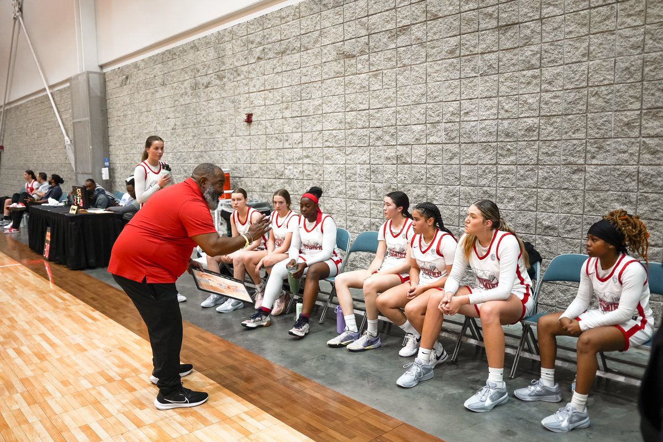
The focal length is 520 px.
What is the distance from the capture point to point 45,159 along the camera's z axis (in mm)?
15328

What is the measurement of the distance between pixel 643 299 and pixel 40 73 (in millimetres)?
15966

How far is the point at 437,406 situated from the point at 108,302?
13.5 ft

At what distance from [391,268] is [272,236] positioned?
1457 millimetres

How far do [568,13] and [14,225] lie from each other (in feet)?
40.0

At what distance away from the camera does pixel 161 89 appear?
9758 millimetres

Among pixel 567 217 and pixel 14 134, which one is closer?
pixel 567 217

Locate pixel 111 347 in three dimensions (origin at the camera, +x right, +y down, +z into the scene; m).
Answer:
(-1.86, 1.07, 4.37)

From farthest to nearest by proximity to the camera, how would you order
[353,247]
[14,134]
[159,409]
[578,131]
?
[14,134] → [353,247] → [578,131] → [159,409]

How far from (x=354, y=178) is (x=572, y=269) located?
2.99 meters

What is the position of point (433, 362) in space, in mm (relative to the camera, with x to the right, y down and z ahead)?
(743, 1033, 3764)

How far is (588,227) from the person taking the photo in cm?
427

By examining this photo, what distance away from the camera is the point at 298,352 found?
4145 millimetres

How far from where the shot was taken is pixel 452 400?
10.7 ft

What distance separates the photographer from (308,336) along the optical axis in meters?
4.54

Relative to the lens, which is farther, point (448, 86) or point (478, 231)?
point (448, 86)

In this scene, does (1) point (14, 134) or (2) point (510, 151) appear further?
(1) point (14, 134)

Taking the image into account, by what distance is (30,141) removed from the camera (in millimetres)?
16266

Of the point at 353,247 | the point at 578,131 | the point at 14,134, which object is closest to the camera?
the point at 578,131

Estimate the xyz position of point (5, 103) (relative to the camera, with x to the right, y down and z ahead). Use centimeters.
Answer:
(-1144, -414, 1811)

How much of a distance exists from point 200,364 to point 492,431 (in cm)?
219

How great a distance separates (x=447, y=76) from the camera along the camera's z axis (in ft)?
16.7

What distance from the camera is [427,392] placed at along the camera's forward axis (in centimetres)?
338
